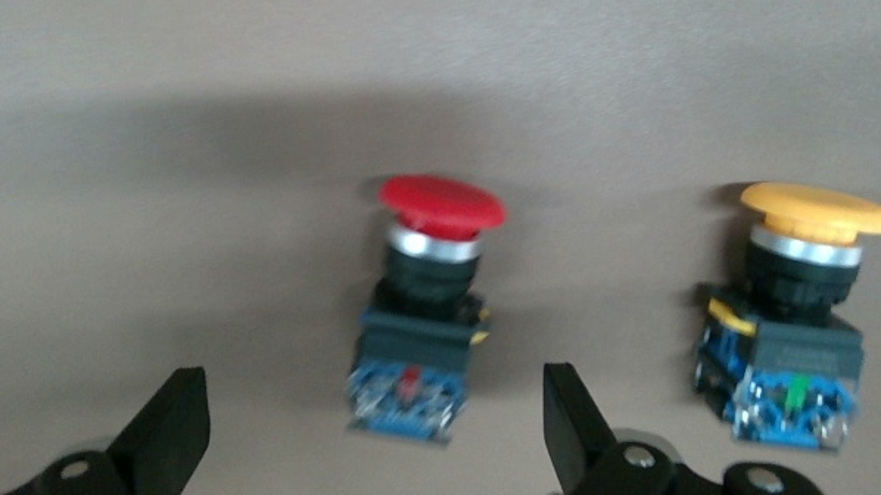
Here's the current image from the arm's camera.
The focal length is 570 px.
Seen from the wrist camera, the orange-yellow cap at pixel <811, 209> is offset from the fingertips by 12.7 centimetres to the right.
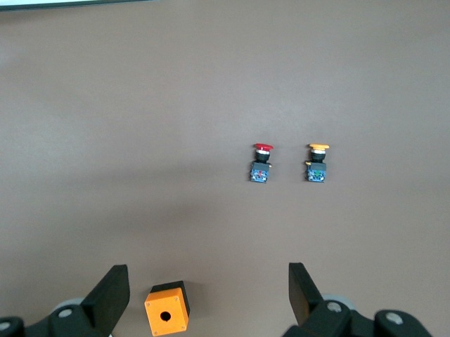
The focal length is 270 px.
Seen from the wrist camera, the yellow-capped button at pixel <316, 163> is offset from the fingertips by 19.8 centimetres to the right.
